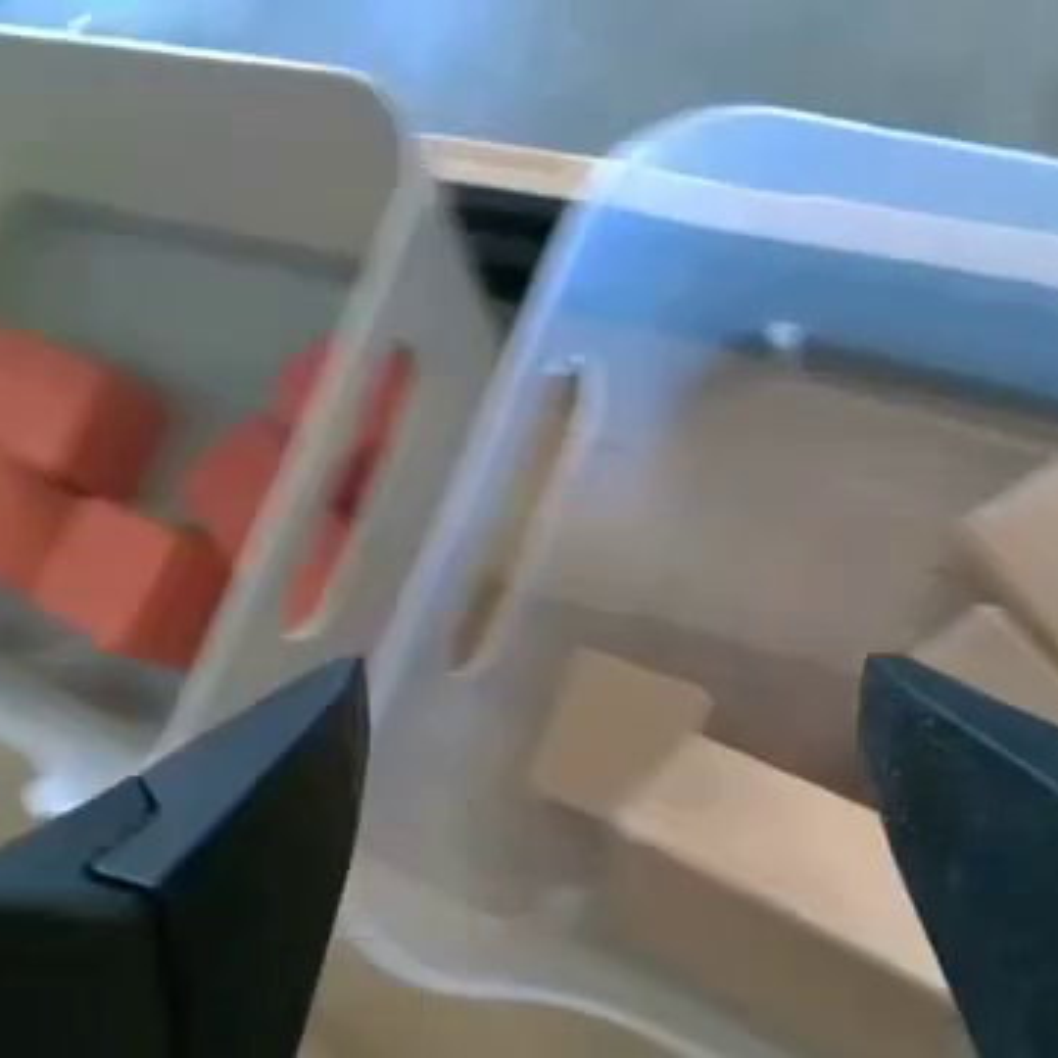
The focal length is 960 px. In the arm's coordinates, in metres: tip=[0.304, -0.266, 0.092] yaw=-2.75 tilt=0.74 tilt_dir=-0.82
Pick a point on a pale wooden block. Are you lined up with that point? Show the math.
Pale wooden block: at (627, 715)
Spot straight below the gripper: (735, 771)
Gap right in the image ≈ -0.023 m
Gap up in the image ≈ 0.013 m
Image right, in the arm's axes = (cos(yaw), sin(yaw)) = (cos(-2.75), sin(-2.75)) = (-0.924, -0.382)
Image up, in the arm's axes = (-sin(yaw), cos(yaw)) = (0.382, -0.924)
Move = gap right × image right + gap up × image up = -0.023 × (-0.924, -0.382) + 0.013 × (0.382, -0.924) = (0.026, -0.003) m
Goal = tip + move = (0.304, -0.266) + (0.026, -0.003) = (0.330, -0.269) m
Length of the move = √(0.026² + (-0.003)²) = 0.026 m
Lined up (within 0.02 m)? 0.026 ≥ 0.02, so no
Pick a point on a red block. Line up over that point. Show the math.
Red block: at (236, 468)
Spot straight below the gripper: (735, 771)
Gap right in the image ≈ -0.112 m
Gap up in the image ≈ 0.072 m
Image right, in the arm's axes = (cos(yaw), sin(yaw)) = (cos(-2.75), sin(-2.75)) = (-0.924, -0.382)
Image up, in the arm's axes = (-sin(yaw), cos(yaw)) = (0.382, -0.924)
Move = gap right × image right + gap up × image up = -0.112 × (-0.924, -0.382) + 0.072 × (0.382, -0.924) = (0.131, -0.024) m
Goal = tip + move = (0.304, -0.266) + (0.131, -0.024) = (0.435, -0.290) m
Length of the move = √(0.131² + (-0.024)²) = 0.133 m
Lined up before moving (within 0.02 m)? 0.133 ≥ 0.02, so no
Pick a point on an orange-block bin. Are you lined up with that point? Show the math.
Orange-block bin: at (133, 583)
Spot straight below the gripper: (735, 771)
Gap right in the image ≈ -0.129 m
Gap up in the image ≈ 0.042 m
Image right, in the arm's axes = (cos(yaw), sin(yaw)) = (cos(-2.75), sin(-2.75)) = (-0.924, -0.382)
Image up, in the arm's axes = (-sin(yaw), cos(yaw)) = (0.382, -0.924)
Move = gap right × image right + gap up × image up = -0.129 × (-0.924, -0.382) + 0.042 × (0.382, -0.924) = (0.135, 0.010) m
Goal = tip + move = (0.304, -0.266) + (0.135, 0.010) = (0.439, -0.256) m
Length of the move = √(0.135² + 0.010²) = 0.135 m
Lined up (within 0.02 m)? 0.135 ≥ 0.02, so no
